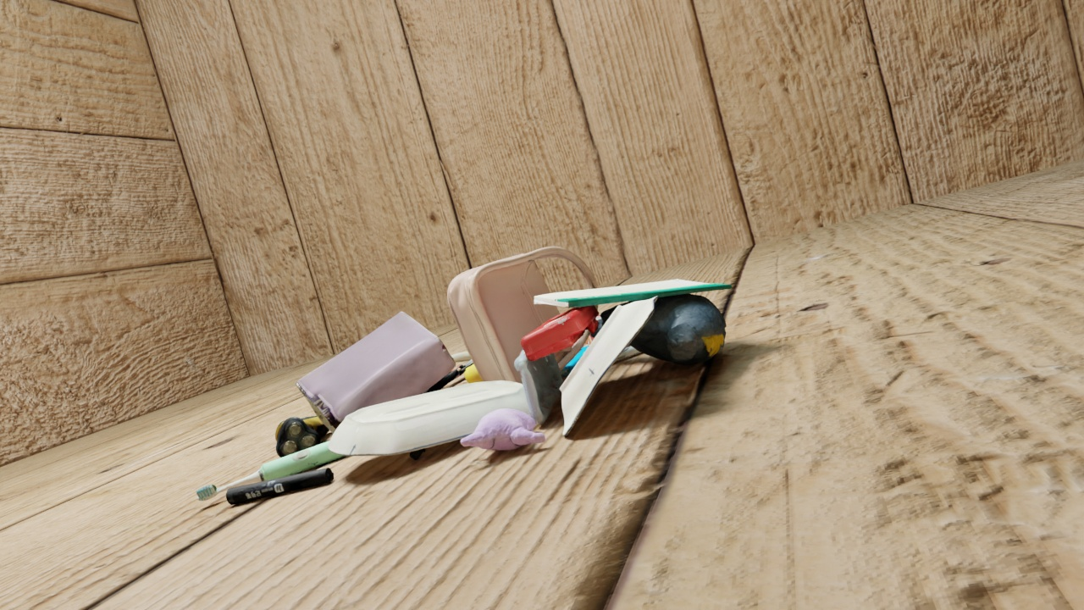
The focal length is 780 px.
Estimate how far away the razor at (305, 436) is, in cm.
117.3
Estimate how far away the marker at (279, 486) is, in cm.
89.9
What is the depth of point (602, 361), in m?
0.811
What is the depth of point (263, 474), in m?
0.975
